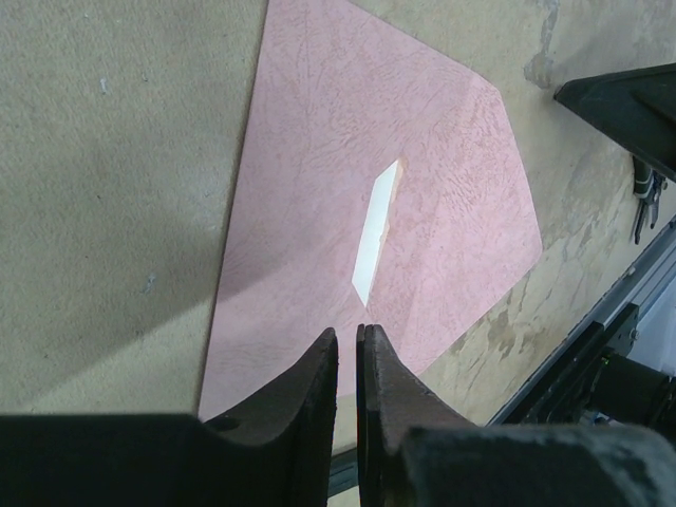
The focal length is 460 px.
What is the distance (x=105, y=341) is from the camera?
14.6 cm

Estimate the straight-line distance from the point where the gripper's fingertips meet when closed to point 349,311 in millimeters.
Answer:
60

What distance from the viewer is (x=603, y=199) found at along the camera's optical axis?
36.3 centimetres

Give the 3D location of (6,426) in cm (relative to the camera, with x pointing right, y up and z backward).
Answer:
(-2.4, -1.3, -3.5)

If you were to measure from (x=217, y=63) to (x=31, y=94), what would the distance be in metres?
0.05

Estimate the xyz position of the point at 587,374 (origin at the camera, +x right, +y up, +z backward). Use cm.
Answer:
(24.7, -12.0, -42.6)

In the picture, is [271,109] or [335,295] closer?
[271,109]

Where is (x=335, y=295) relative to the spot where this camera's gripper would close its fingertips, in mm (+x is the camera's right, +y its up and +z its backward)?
(-6, 7, -52)

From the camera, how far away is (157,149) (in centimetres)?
13.9

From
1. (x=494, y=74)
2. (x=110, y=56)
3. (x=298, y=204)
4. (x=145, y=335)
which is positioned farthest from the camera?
(x=494, y=74)

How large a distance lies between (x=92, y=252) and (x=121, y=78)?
0.162 feet

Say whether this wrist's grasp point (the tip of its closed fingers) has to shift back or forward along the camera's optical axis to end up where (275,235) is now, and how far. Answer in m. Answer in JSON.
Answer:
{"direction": "forward", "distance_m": 0.024}

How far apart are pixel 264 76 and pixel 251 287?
7.4 cm

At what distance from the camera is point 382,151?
194 millimetres

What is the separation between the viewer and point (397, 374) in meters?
0.10

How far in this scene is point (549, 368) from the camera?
1.321 feet

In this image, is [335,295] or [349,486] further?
[349,486]

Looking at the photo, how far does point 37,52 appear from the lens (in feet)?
0.38

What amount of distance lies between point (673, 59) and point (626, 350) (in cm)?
31.5

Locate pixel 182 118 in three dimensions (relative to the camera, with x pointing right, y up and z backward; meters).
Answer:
(-0.047, 0.041, -0.141)

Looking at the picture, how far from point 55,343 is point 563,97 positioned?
261 millimetres

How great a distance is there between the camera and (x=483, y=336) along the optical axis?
0.30 m

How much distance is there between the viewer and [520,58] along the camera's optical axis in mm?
236

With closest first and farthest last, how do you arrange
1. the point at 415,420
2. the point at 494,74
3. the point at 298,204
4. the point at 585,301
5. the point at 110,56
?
the point at 415,420 → the point at 110,56 → the point at 298,204 → the point at 494,74 → the point at 585,301

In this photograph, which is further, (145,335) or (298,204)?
(298,204)

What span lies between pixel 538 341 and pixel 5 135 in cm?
36.2

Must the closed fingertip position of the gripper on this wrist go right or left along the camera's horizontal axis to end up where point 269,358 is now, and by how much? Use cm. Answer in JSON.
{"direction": "left", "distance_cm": 3.3}
